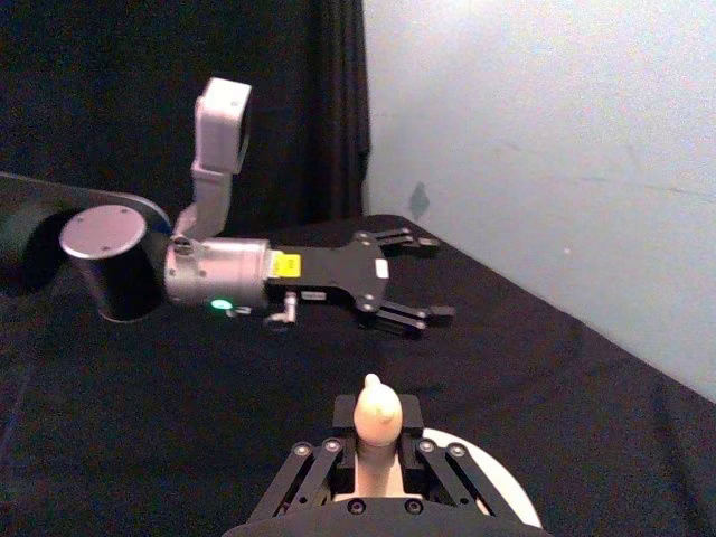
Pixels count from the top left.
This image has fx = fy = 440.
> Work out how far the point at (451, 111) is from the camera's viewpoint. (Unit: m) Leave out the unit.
0.675
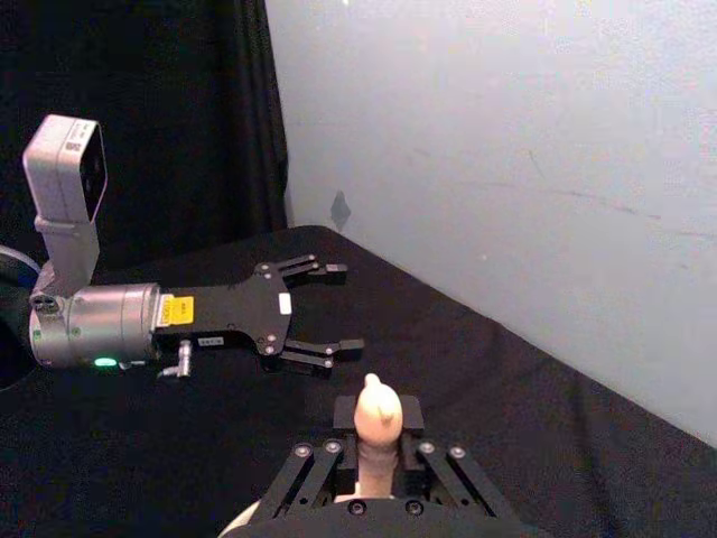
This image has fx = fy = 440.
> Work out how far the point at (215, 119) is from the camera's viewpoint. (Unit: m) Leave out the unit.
0.872
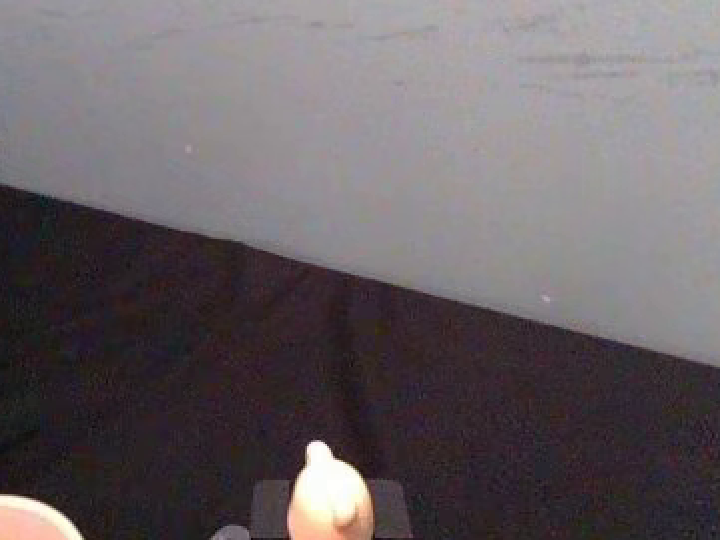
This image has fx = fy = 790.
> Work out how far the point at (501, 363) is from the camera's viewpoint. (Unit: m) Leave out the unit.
0.444
